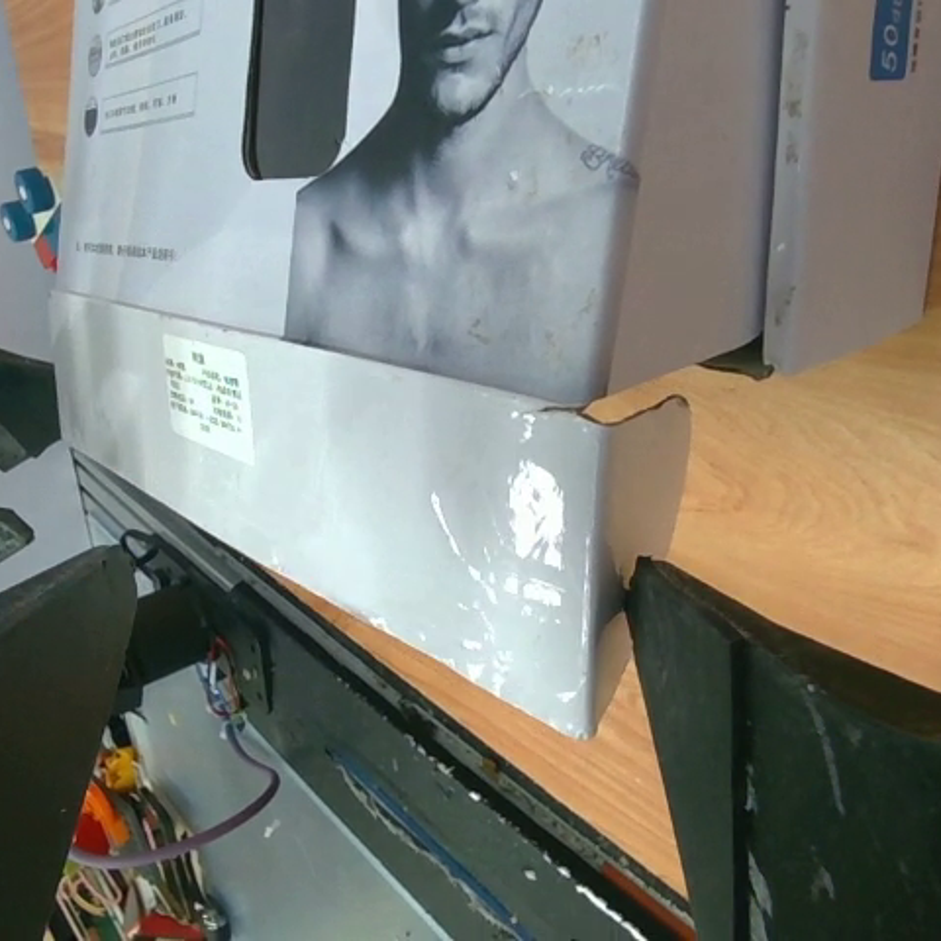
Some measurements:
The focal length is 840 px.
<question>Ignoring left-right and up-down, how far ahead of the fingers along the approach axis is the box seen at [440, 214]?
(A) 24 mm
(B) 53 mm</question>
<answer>(B)</answer>
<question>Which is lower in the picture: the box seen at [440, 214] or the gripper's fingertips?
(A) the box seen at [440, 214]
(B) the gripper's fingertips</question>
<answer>(B)</answer>
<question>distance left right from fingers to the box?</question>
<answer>right 11 mm</answer>
